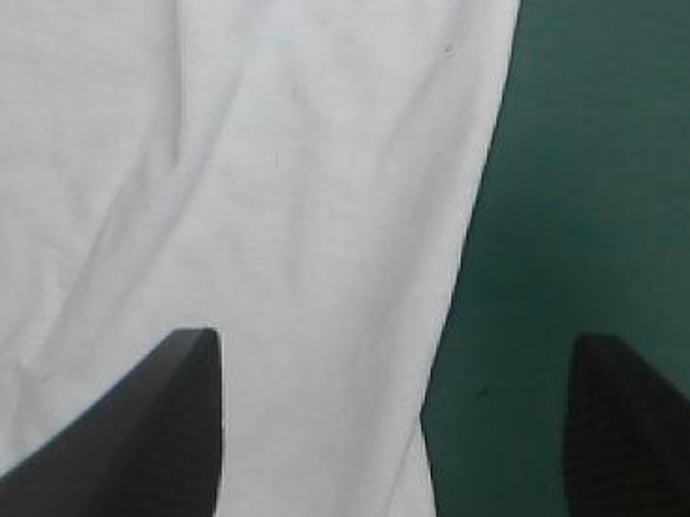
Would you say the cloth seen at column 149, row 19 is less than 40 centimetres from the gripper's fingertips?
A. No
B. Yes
B

